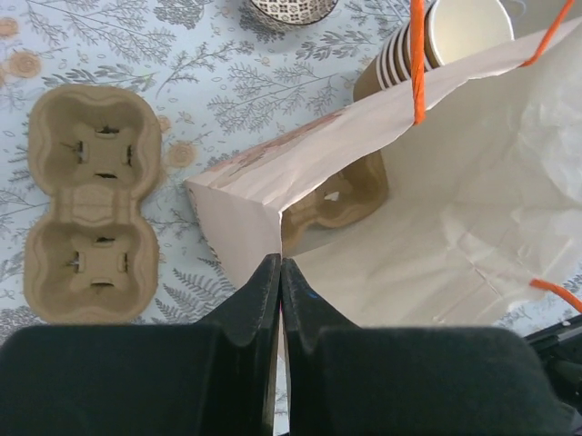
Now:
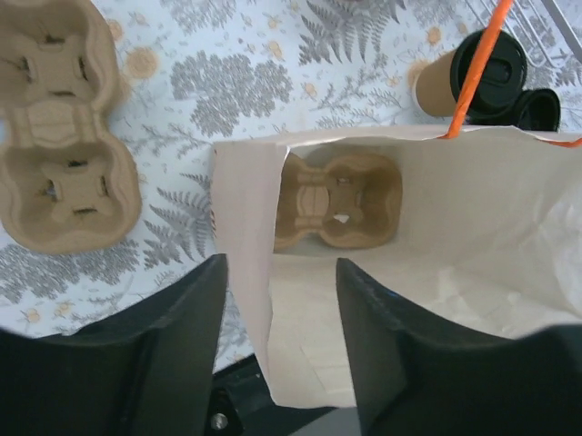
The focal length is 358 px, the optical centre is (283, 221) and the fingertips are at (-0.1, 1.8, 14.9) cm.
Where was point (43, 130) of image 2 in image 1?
[83, 209]
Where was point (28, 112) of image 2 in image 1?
[74, 192]
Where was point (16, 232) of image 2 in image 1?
[35, 302]
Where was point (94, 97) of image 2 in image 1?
[134, 184]
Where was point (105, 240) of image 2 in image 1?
[115, 318]
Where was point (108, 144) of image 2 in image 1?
[138, 227]
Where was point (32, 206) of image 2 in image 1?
[55, 276]
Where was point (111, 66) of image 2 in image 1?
[155, 157]
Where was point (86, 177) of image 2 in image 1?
[110, 252]
